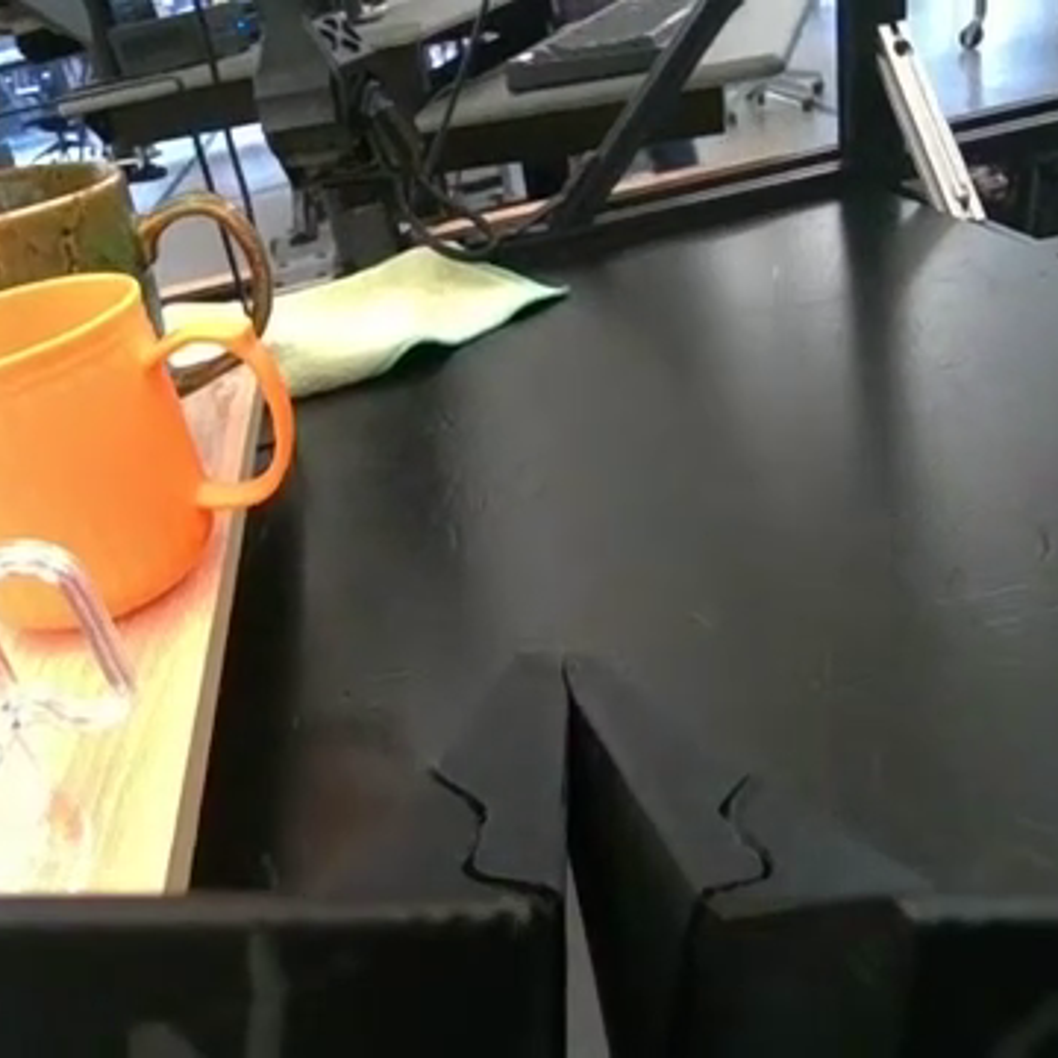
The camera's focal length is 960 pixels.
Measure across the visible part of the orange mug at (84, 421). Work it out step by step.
Real size ≈ 10.8 cm
Edges: (6, 290), (178, 577)
Apparent size = √((178 − 6)² + (577 − 290)²) = 335 px
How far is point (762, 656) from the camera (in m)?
0.286
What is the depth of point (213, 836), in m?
0.271
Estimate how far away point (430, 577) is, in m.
0.358
